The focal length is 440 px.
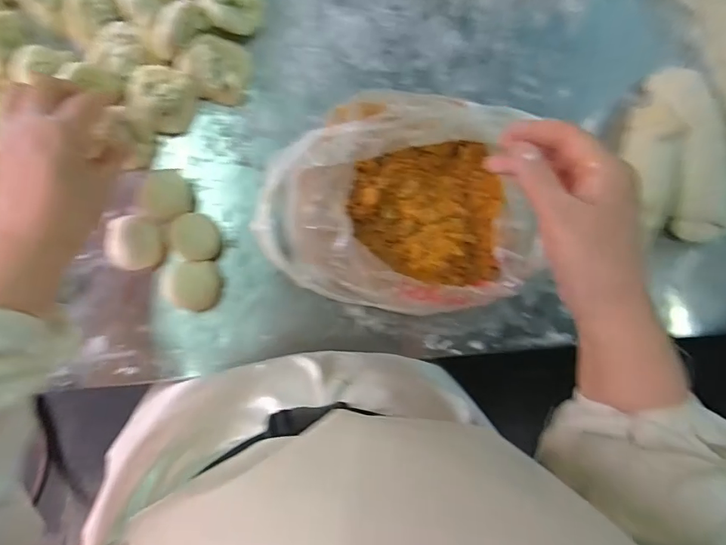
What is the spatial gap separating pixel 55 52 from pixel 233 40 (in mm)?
149

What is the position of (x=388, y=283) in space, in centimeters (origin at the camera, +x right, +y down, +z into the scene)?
(2.1, 0.9, 38.3)

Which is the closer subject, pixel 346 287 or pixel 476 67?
pixel 346 287

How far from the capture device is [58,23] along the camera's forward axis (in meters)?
0.370

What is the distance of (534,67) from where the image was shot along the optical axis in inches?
18.64

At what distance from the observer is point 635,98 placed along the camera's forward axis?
0.489 metres

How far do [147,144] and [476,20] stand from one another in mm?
343

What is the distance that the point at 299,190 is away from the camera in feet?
1.195

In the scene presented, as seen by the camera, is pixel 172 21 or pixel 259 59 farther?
pixel 259 59

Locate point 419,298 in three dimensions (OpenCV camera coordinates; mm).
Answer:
(48, 22, 385)

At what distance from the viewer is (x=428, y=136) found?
0.389 m

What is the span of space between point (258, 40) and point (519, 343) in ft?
1.318

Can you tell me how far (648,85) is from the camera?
488 millimetres

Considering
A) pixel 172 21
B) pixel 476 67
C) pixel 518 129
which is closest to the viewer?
pixel 518 129

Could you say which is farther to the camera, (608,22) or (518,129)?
(608,22)

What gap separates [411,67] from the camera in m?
0.448

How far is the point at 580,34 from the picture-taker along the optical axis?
485mm

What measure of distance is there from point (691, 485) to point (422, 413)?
15.6 centimetres

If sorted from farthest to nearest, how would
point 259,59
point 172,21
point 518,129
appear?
point 259,59, point 172,21, point 518,129

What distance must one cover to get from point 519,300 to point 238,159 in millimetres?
320

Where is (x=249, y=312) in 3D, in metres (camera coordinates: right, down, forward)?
(-0.113, 0.040, 0.435)

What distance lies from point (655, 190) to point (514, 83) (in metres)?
0.183

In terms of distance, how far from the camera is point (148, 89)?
14.84 inches
